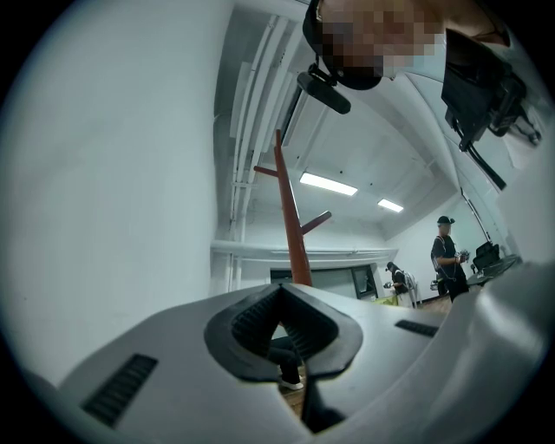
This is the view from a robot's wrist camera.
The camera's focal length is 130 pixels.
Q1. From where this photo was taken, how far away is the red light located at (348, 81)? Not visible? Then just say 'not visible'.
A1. not visible

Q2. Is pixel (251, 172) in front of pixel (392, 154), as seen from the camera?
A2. yes

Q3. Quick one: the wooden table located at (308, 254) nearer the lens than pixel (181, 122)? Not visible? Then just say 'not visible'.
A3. not visible

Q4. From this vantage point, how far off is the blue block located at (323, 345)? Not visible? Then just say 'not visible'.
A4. not visible

